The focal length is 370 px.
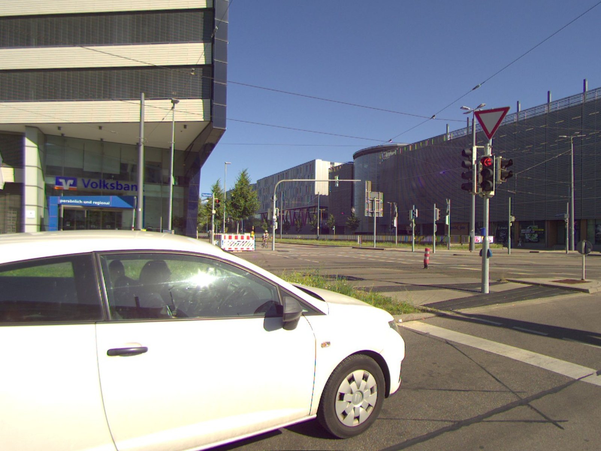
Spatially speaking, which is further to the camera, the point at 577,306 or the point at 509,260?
the point at 509,260

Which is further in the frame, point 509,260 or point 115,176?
point 115,176

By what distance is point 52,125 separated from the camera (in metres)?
27.4

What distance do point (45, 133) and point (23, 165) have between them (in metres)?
3.60

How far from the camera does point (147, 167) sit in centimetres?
3685

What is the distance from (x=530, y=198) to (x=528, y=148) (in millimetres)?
8513

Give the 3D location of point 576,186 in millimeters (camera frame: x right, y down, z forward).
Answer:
(42974, -5835, 56652)

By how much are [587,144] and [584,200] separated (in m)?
8.31

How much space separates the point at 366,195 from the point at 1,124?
2916cm

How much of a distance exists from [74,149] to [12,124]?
409 cm

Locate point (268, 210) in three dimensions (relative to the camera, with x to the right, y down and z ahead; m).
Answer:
(-2.42, -1.07, 28.05)

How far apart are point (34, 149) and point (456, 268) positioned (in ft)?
96.3

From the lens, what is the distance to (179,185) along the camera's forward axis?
3399cm

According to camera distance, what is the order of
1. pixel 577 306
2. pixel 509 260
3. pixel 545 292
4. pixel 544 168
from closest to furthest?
pixel 577 306 < pixel 545 292 < pixel 509 260 < pixel 544 168

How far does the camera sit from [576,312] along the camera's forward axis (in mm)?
6627

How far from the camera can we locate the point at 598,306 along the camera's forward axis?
729 cm

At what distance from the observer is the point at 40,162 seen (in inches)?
1146

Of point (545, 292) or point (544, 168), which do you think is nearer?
point (545, 292)

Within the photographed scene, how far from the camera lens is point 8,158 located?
28.7 meters

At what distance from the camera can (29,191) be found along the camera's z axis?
27358 mm

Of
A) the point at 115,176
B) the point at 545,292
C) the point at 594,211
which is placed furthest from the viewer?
the point at 594,211

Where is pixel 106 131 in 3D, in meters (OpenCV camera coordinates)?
(-15.01, -6.95, 29.01)

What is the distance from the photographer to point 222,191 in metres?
40.6
